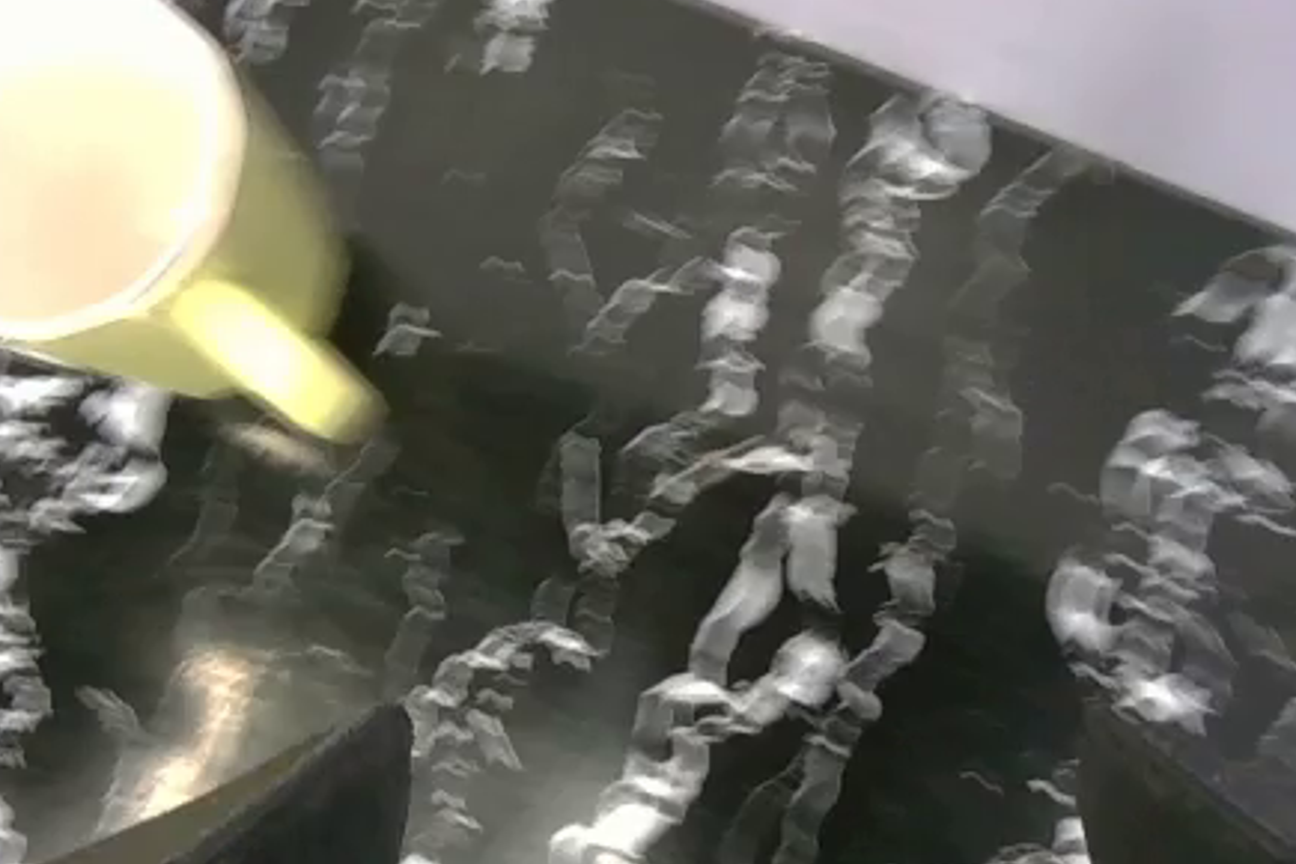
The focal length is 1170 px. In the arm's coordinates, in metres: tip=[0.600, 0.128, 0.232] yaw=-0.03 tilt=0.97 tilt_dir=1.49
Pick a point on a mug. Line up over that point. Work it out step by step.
Mug: at (49, 165)
Where the gripper would land: (697, 706)
Gap right in the picture ~ -0.148 m
Gap up in the picture ~ 0.123 m
Picture right, in the arm's axes = (cos(yaw), sin(yaw)) = (cos(-0.03), sin(-0.03)) = (1.000, -0.030)
Picture up, in the arm's axes = (-sin(yaw), cos(yaw)) = (0.030, 1.000)
Move = gap right * picture right + gap up * picture up = -0.148 * (1.000, -0.030) + 0.123 * (0.030, 1.000) = (-0.144, 0.127) m
Target = tip + move = (0.600, 0.128) + (-0.144, 0.127) = (0.456, 0.255) m
Length of the move = sqrt((-0.144)**2 + 0.127**2) = 0.192 m
Lined up before the move (within 0.02 m)? 0.192 >= 0.02, so no
